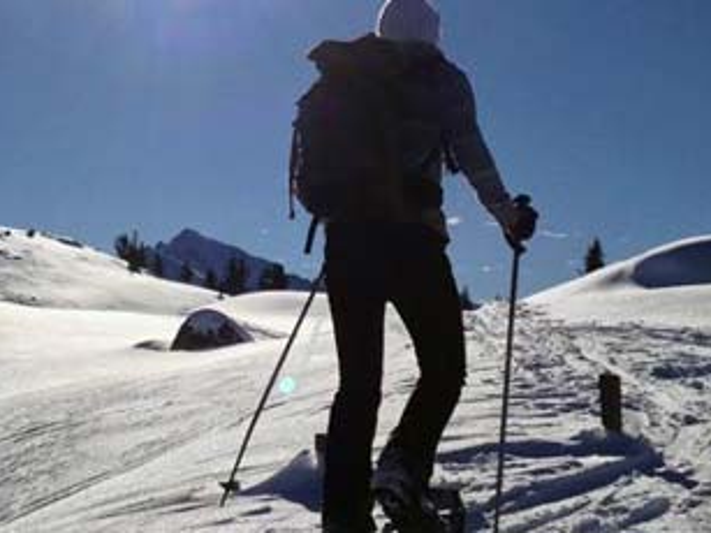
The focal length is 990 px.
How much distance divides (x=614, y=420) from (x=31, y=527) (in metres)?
3.93

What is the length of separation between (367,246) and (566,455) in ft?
8.90

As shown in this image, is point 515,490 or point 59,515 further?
point 59,515

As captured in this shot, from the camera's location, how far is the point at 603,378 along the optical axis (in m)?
6.70

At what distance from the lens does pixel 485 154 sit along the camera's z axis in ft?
14.4

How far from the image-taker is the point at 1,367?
2486 centimetres

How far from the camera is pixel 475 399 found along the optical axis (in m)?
8.93

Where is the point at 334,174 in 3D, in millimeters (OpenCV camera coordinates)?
(-94, -393, 4257)

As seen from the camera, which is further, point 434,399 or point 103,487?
point 103,487

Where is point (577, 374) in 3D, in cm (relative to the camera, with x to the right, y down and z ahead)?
(242, 119, 1130)

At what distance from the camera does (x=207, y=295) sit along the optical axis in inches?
3078

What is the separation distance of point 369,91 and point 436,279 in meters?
0.85

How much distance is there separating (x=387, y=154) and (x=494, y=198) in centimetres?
57

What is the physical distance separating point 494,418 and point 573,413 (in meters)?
0.85

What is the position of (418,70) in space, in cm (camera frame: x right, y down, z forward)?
(26, -84, 428)

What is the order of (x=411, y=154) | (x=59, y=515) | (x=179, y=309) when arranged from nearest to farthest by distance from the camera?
(x=411, y=154)
(x=59, y=515)
(x=179, y=309)

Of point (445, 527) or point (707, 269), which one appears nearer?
point (445, 527)

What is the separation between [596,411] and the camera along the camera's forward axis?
8.22 metres

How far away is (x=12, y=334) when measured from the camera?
110ft

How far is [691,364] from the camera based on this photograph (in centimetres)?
1308

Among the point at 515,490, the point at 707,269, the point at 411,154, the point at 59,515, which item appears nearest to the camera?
the point at 411,154

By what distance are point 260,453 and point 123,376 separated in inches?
497

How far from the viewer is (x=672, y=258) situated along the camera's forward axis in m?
58.7
